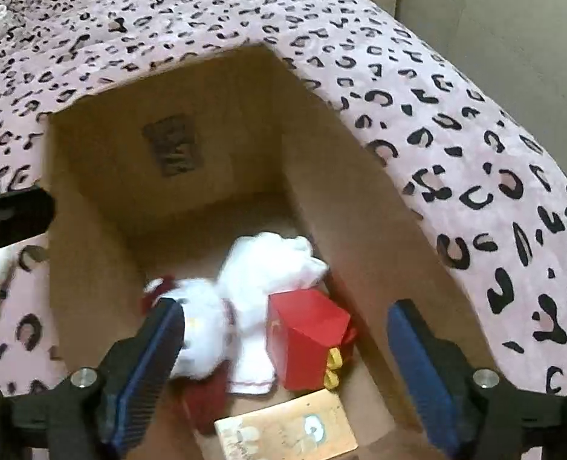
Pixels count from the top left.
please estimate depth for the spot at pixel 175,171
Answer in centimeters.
24.8 centimeters

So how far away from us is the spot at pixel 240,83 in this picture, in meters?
0.211 meters

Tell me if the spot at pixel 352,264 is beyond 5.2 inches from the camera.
yes

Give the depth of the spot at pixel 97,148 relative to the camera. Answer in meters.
0.203 meters

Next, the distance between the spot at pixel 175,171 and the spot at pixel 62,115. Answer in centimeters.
9.2 centimeters

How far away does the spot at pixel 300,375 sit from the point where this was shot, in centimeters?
22.3 centimeters

